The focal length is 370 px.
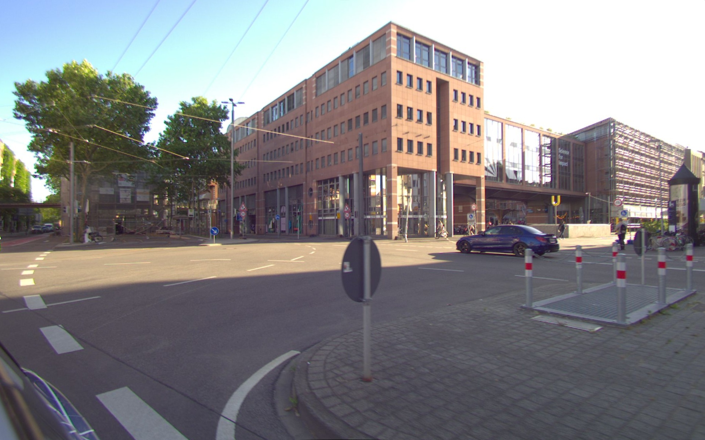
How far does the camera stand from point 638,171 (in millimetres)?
71070

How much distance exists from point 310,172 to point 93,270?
94.1 ft

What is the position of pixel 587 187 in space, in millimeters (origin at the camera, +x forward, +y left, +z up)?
(71737, -47034, 5878)

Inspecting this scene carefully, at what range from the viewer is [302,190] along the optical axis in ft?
159

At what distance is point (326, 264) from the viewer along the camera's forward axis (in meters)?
19.1

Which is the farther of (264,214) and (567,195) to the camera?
(567,195)

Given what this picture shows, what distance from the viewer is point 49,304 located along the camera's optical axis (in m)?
10.4

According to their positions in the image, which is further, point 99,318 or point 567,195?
point 567,195

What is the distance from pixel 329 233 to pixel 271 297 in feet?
111

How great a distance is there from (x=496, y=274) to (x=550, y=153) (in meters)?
60.4

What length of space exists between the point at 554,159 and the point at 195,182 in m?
59.4

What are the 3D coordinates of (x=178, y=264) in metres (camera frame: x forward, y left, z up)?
(24.18, 11.14, -2.95)

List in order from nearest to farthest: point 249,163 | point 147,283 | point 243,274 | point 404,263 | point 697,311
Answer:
1. point 697,311
2. point 147,283
3. point 243,274
4. point 404,263
5. point 249,163

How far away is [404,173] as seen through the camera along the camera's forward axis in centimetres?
3553

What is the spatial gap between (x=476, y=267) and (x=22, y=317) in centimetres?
1556

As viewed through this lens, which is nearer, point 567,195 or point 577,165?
point 567,195

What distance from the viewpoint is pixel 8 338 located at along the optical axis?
7.00m

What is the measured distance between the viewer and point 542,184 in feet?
204

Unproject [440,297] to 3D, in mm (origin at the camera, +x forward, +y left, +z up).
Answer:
(9925, -2529, -2074)

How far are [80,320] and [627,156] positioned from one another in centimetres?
8750

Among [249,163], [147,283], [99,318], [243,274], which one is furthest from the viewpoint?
[249,163]

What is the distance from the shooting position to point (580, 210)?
217 feet

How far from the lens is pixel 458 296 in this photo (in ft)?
33.2
